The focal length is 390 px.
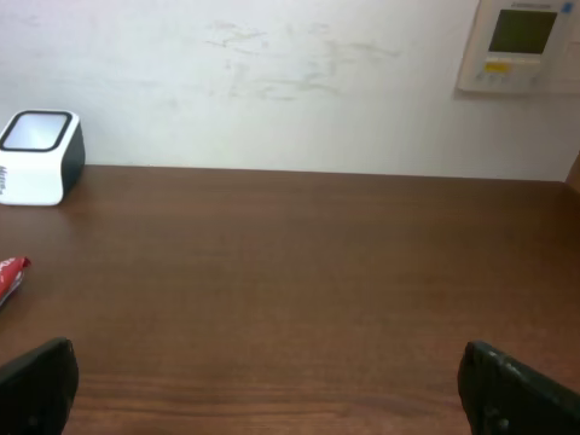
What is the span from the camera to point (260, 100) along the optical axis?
0.580m

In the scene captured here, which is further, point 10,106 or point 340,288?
point 10,106

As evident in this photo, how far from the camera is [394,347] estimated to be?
0.329 m

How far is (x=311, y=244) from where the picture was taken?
45.4 centimetres

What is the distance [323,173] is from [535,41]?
1.168ft

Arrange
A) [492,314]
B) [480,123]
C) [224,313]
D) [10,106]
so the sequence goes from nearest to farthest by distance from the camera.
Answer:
[224,313] → [492,314] → [10,106] → [480,123]

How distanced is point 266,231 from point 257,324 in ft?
0.511

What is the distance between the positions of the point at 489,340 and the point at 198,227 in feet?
1.044

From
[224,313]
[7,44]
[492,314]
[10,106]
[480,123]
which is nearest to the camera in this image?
[224,313]

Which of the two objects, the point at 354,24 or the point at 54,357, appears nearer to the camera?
the point at 54,357

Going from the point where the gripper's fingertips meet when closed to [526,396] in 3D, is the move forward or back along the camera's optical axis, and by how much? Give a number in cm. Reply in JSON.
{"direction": "back", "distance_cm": 2.1}

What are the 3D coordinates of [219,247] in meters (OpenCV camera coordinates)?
(-0.079, 0.033, 0.431)

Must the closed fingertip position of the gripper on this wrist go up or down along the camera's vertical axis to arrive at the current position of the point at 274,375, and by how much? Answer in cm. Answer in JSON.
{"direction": "down", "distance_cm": 8.3}

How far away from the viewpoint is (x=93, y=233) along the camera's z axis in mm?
432

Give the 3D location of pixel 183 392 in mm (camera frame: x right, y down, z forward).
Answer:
(-75, 122, 270)

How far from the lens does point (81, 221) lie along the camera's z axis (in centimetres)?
44.9

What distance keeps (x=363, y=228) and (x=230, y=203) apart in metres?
0.176

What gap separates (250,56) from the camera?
0.547 m

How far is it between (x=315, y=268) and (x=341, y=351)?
110 millimetres

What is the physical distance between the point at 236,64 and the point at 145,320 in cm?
38.1

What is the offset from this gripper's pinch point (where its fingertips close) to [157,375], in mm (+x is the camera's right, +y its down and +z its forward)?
(-90, 80, 185)

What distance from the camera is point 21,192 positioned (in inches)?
18.06

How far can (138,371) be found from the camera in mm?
281

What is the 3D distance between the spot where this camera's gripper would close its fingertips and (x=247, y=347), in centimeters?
23.0

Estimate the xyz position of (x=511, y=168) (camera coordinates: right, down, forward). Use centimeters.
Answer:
(37.6, -8.3, 68.7)

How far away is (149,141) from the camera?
0.592 metres

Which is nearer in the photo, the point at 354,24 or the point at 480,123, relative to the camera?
the point at 354,24
